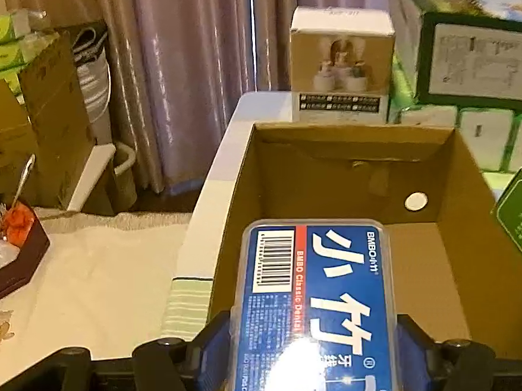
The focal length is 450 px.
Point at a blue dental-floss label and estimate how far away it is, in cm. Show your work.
Location: (315, 362)
Opposite edges: (237, 331), (390, 331)
Size in pixels = 390 - 237 = 153 px
Real size ~ 4.8 cm
Depth = focal length * real size / size in pixels = 450 * 4.8 / 153 = 14.1 cm
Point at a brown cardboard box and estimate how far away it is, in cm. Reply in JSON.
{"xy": [51, 128], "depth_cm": 99.7}
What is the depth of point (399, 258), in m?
0.474
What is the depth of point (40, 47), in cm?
102.5
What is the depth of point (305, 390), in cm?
12.3
